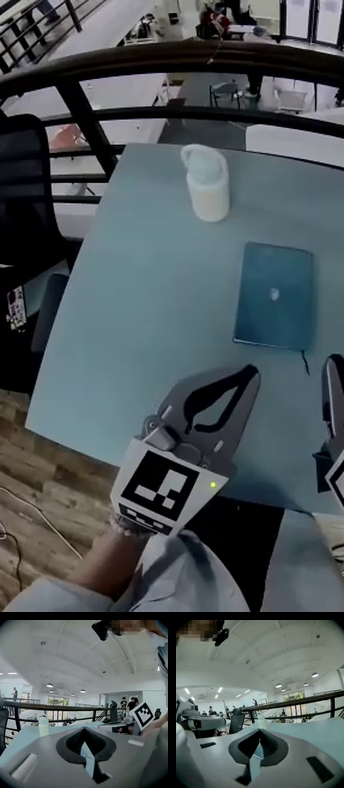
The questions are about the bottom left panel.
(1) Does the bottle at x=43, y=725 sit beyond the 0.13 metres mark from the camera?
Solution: yes
